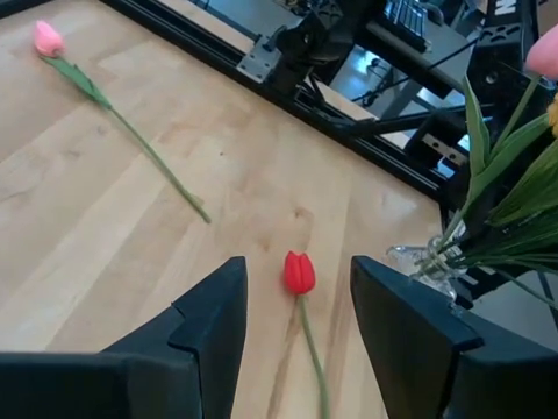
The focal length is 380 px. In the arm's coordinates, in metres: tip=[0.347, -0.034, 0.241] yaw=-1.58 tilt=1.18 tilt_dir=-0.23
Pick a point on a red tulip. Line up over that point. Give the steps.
Red tulip: at (298, 274)
Spot straight below the gripper: below the picture
Error right in the picture ≈ 0.135 m
Error up in the picture ≈ 0.176 m
Picture right, in the arm's axes = (cos(yaw), sin(yaw)) = (cos(-1.58), sin(-1.58)) = (-0.009, -1.000)
Picture up, in the arm's axes = (-sin(yaw), cos(yaw)) = (1.000, -0.009)
Move = error right × picture right + error up × picture up = 0.135 × (-0.009, -1.000) + 0.176 × (1.000, -0.009) = (0.175, -0.137) m
New position = tip + move = (0.347, -0.034) + (0.175, -0.137) = (0.522, -0.171) m
Length of the move = √(0.175² + (-0.137)²) = 0.222 m
Lined up to begin with (within 0.02 m)? 0.222 ≥ 0.02, so no
